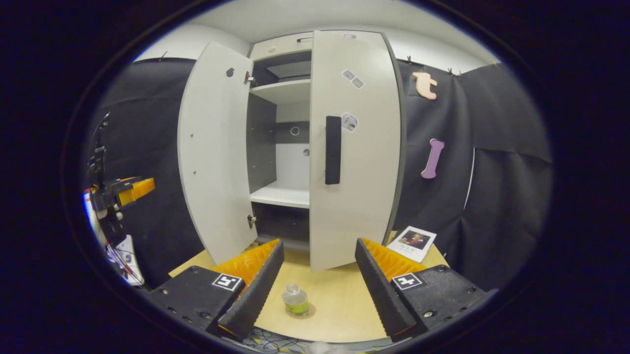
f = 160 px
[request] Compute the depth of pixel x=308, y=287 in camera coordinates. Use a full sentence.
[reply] The distance from the camera to pixel x=308, y=287 is 46.6 centimetres.
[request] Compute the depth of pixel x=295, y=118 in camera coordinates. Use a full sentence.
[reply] The distance from the camera to pixel x=295, y=118 is 69.0 centimetres.
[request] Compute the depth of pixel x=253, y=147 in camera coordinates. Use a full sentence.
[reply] The distance from the camera to pixel x=253, y=147 is 55.3 centimetres.
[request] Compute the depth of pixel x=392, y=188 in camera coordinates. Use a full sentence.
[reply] The distance from the camera to pixel x=392, y=188 is 42.5 centimetres.
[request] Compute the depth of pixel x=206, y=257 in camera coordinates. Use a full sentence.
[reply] The distance from the camera to pixel x=206, y=257 is 56.7 centimetres.
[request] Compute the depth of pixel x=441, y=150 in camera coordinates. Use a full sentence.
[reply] The distance from the camera to pixel x=441, y=150 is 77.6 centimetres.
